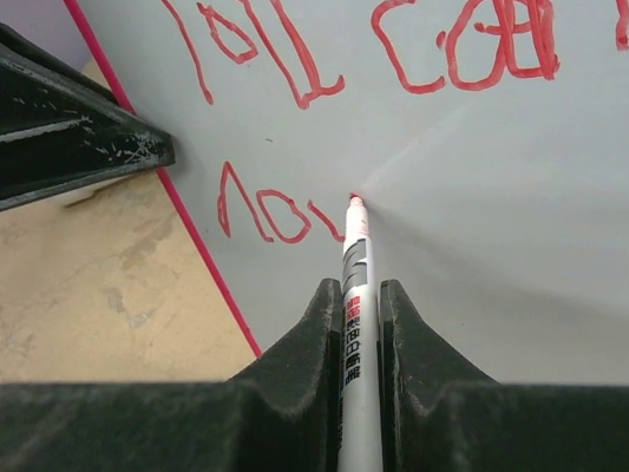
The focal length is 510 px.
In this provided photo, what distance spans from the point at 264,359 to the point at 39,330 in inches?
17.83

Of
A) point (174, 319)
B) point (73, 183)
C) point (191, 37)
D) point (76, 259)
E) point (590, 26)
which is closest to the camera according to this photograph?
point (590, 26)

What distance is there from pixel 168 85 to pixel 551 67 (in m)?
0.140

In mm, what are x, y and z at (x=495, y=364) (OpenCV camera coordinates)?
(81, 58, 223)

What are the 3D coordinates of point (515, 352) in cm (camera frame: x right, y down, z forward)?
(8.6, 5.0, 21.2)

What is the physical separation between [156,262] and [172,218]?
0.044 metres

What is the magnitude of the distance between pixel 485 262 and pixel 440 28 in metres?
0.088

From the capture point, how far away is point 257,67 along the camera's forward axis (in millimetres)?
180

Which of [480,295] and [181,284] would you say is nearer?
[480,295]

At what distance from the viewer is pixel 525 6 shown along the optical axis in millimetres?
128

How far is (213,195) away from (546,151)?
144 millimetres

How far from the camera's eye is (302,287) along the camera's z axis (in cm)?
25.0

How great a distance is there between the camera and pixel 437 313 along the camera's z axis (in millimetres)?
218

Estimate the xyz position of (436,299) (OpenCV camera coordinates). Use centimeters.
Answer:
(5.2, 2.7, 21.3)

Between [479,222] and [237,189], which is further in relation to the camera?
[237,189]

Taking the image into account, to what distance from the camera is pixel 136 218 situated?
0.501m

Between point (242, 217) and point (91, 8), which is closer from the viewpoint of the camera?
point (91, 8)

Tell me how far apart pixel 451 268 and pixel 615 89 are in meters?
0.090

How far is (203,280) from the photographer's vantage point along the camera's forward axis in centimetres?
42.5

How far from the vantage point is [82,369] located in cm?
43.1

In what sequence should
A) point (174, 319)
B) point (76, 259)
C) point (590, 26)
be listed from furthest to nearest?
1. point (76, 259)
2. point (174, 319)
3. point (590, 26)

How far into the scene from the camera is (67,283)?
0.494m

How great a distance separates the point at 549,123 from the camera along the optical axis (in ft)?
0.472
